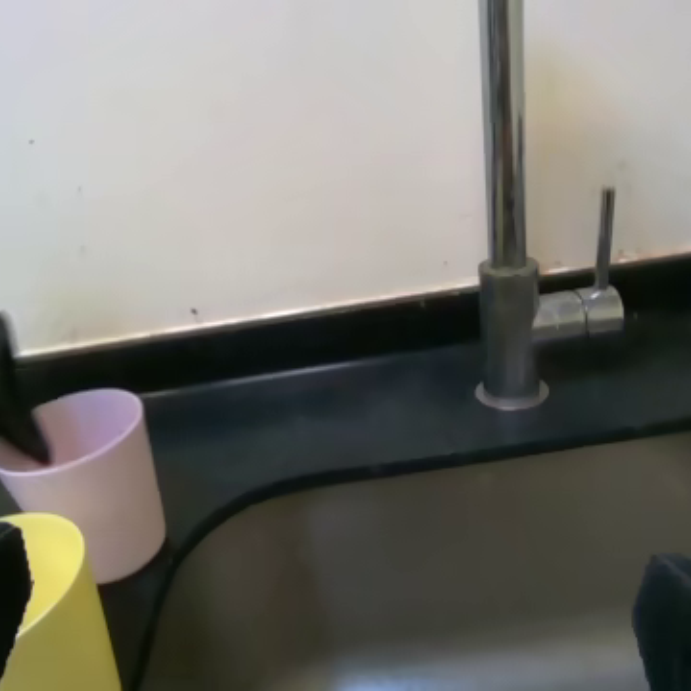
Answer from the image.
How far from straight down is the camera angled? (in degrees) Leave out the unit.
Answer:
63
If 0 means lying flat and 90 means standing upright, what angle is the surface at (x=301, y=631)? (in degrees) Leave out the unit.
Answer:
78
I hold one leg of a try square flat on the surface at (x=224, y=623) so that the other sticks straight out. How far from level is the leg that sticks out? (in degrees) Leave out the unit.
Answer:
9
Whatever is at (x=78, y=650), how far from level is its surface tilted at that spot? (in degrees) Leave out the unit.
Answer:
90
